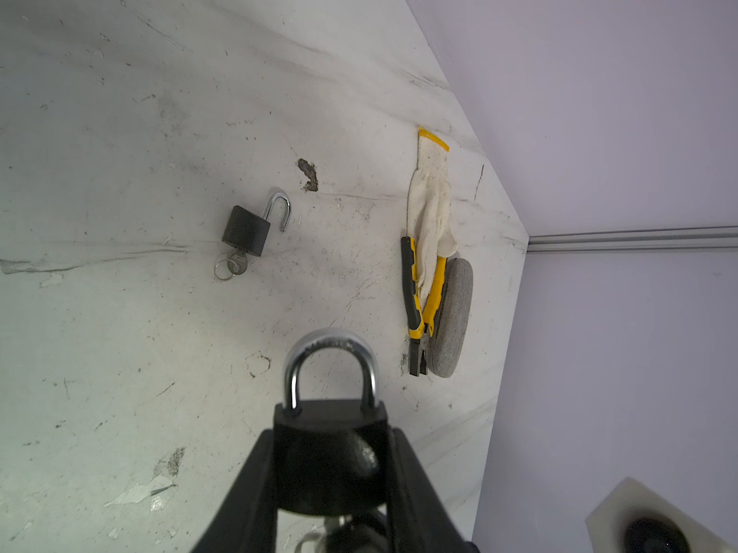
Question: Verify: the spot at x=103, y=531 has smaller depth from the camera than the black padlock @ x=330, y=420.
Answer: no

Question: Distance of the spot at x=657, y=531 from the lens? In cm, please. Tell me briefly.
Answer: Somewhere near 12.5 cm.

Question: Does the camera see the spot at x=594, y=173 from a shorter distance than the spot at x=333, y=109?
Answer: no

